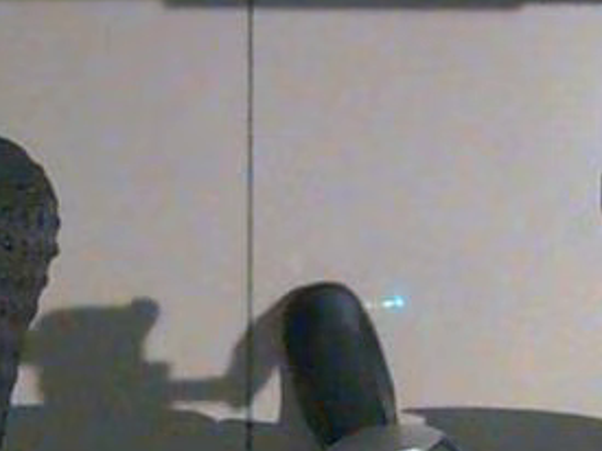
Please determine how far apart the spot at pixel x=581, y=353 and the tiled floor near x=427, y=165 are. distance from the spot at pixel x=581, y=353 to the tiled floor near x=427, y=165 is roughly 170 mm
Estimate the camera's range to the tiled floor near x=427, y=165. Along the camera's viewing axis, the tiled floor near x=427, y=165 is 645 mm out.
I'm wondering how far the spot at pixel x=368, y=325 is from the spot at pixel x=432, y=366. Taking depth into account, the spot at pixel x=432, y=366 and the spot at pixel x=368, y=325 are 57 mm apart.
Find the depth of the spot at pixel x=368, y=325. Seen from the camera, the spot at pixel x=368, y=325 lies at a depth of 631 mm.
Can you tell how far the spot at pixel x=314, y=33 is from the camera? The spot at pixel x=314, y=33 has a depth from the camera of 642 mm.
distance from camera to the spot at pixel x=294, y=314? Measured from the camera, the spot at pixel x=294, y=314 is 627 mm away.
